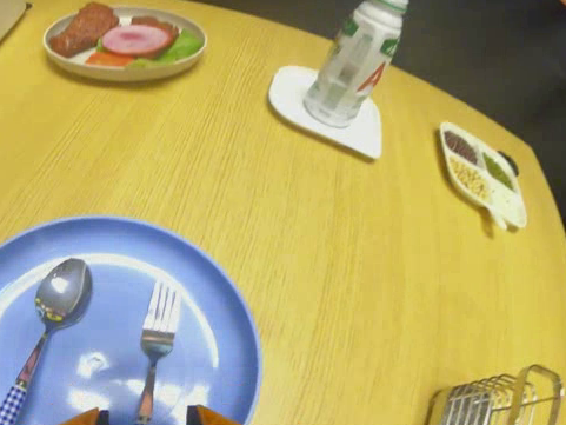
**Could you estimate how far point (355,112) is from the camera?**
422mm from the camera.

**Estimate, in the real 3D scene, the distance from the fork near (147,385) to point (31,270).**
Close to 114mm.

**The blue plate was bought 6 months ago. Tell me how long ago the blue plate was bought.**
6 months ago

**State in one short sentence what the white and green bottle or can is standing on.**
It is standing on a small white plate.

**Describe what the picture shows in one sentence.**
A wooden table holds a blue plate with a spoon and a fork, a plate of food, a white and green container on a white dish, a divided dish of what look like beans or grains, and a metal wire rack or basket.

**How far is point (274,194) to point (54,183)?**
Looks like 185mm.

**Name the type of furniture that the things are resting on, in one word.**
Table

**Point (274,194) or the fork near (147,385): which one is farther away from the camera?**
My answer is point (274,194).

